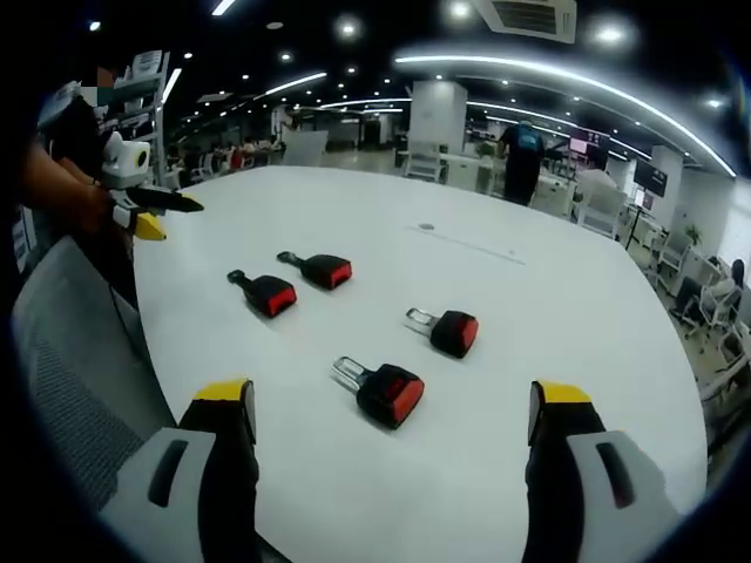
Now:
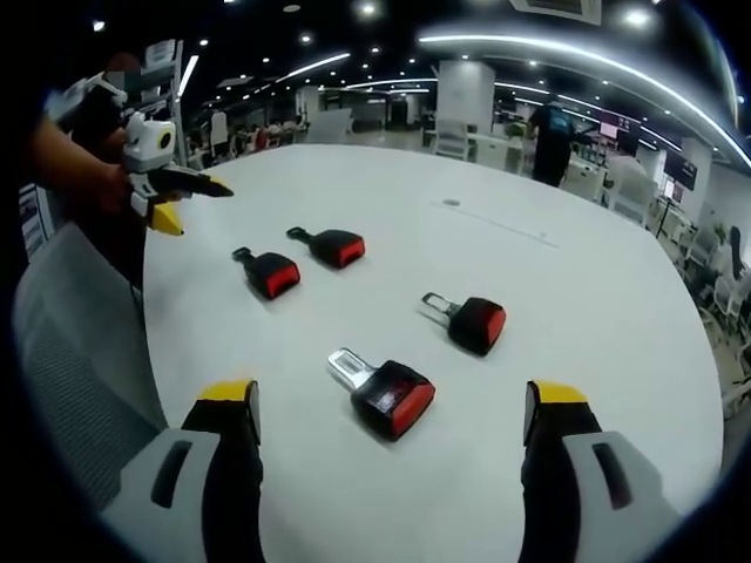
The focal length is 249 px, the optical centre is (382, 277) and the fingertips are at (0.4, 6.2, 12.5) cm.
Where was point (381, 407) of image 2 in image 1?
[382, 400]
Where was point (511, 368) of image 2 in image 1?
[486, 368]
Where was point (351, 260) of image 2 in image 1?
[340, 282]
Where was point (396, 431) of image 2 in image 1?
[397, 419]
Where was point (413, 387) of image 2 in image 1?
[407, 383]
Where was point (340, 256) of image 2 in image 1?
[331, 278]
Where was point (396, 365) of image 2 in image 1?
[390, 367]
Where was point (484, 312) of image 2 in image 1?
[459, 322]
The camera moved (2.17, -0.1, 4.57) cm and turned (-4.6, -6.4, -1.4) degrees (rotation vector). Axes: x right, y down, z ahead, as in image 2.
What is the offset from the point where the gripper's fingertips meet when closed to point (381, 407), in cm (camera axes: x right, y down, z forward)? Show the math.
Same point in image 1: (382, 400)
Lens distortion: small
With the camera's turn undone = (382, 400) rotated by (4.6, 6.4, 1.4) degrees = (407, 377)
Shift in y = 377 - 407 = -30 px
Pixels from centre = 377 - 277 = 100 px
Depth = (focal length × move down - pixels from centre × move ahead) / shift = (249 × (-0.1) - 100 × 4.57) / (-30) = (-24.9 - 457) / (-30) = -481.9 / (-30) = 16.1 cm
Right of the camera ≈ -0.1 cm
Down from the camera ≈ 9.4 cm
Offset = (right, down, depth) - fingertips = (-0.1, 9.4, 16.1) - (0.4, 6.2, 12.5) = (-0.5, 3.2, 3.6) cm
Between the fingers? no
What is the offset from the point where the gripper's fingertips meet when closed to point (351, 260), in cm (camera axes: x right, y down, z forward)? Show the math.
Same point in image 1: (340, 282)
Lens distortion: small
With the camera's turn undone = (340, 282) rotated by (4.6, 6.4, 1.4) degrees = (368, 261)
Shift in x = 368 - 351 = 17 px
Pixels from centre = 368 - 382 = -14 px
Depth = (focal length × move right - pixels from centre × move ahead) / shift = (249 × 2.17 - (-14) × 4.57) / 17 = (540.33 - (-63.98)) / 17 = 604.31 / 17 = 35.5 cm
Right of the camera = (x - centre x) × depth / focal length = (351 - 382) × 35.5 / 249 = -4.4 cm
Down from the camera = (y - centre y) × depth / focal length = (260 - 277) × 35.5 / 249 = -2.4 cm
Offset = (right, down, depth) - fingertips = (-4.4, -2.4, 35.5) - (0.4, 6.2, 12.5) = (-4.8, -8.6, 23.0) cm
Between the fingers? no
